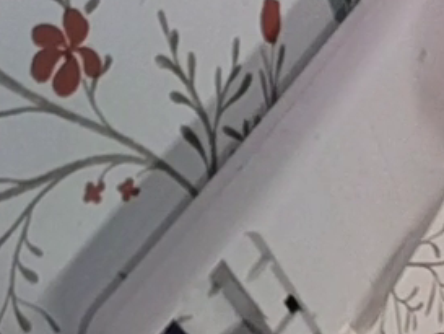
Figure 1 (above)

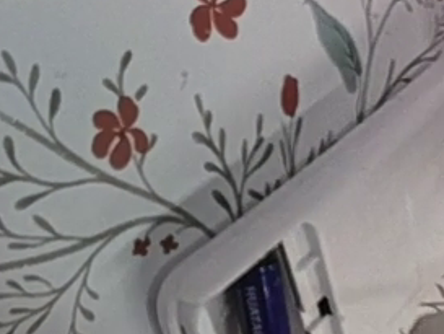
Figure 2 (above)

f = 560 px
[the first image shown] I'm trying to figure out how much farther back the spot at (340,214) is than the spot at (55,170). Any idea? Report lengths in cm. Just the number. 2.2
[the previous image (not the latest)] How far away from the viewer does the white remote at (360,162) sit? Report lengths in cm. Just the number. 10.6
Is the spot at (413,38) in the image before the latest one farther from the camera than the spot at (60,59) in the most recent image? Yes
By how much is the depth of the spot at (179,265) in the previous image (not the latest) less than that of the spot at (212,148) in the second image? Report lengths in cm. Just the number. 3.0
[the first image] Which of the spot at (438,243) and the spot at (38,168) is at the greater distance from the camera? spot at (438,243)
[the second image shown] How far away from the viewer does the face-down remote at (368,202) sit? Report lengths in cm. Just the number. 12.5
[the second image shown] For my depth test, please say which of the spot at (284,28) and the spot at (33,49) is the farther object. spot at (284,28)
